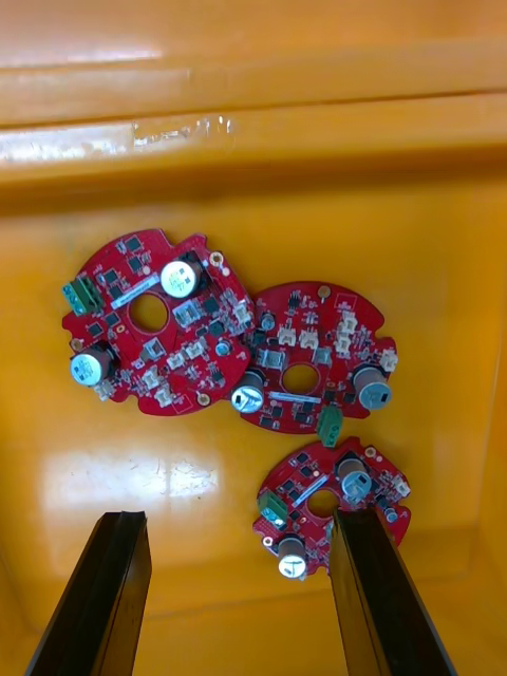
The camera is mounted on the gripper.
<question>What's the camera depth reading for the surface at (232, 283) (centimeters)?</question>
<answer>19.0</answer>
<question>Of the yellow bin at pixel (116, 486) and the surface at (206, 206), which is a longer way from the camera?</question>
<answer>yellow bin at pixel (116, 486)</answer>
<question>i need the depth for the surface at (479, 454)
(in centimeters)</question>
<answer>25.2</answer>
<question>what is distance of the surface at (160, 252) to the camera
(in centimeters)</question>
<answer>19.0</answer>
